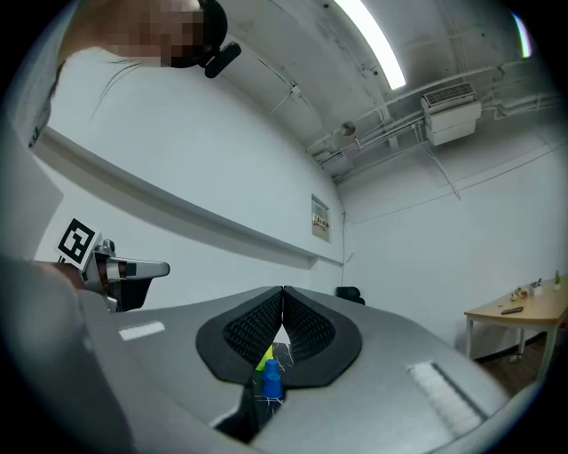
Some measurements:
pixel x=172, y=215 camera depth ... 66.1cm
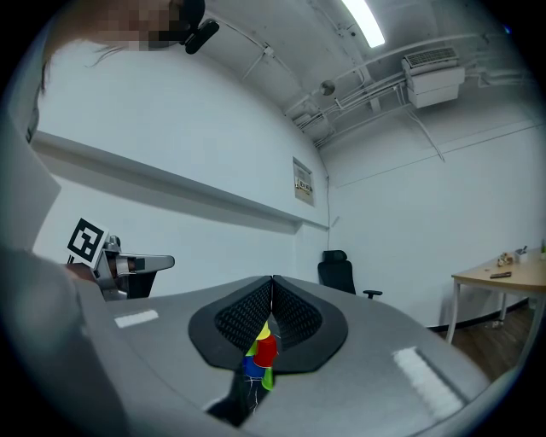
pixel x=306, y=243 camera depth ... 133.5cm
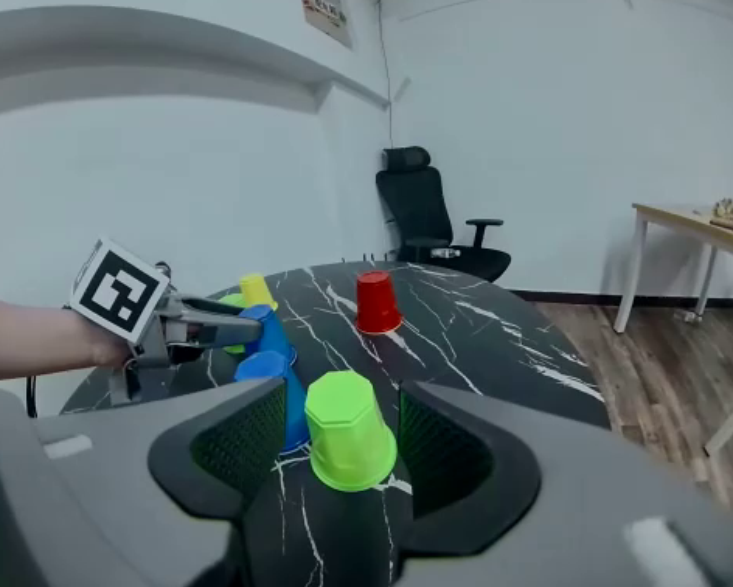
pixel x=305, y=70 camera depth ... 68.7cm
